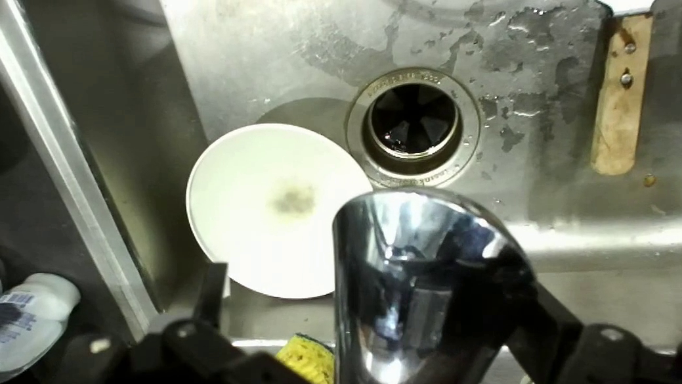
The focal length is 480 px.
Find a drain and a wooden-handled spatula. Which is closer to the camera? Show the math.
Drain: pixel (413, 118), depth ~ 44.8 cm
Wooden-handled spatula: pixel (614, 133), depth ~ 36.6 cm
Depths: 36.6 < 44.8
Answer: wooden-handled spatula
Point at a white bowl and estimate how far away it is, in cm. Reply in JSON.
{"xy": [276, 177], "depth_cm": 44.7}
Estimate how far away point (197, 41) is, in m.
0.432
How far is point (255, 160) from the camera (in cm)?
42.9
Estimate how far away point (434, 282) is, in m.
0.138
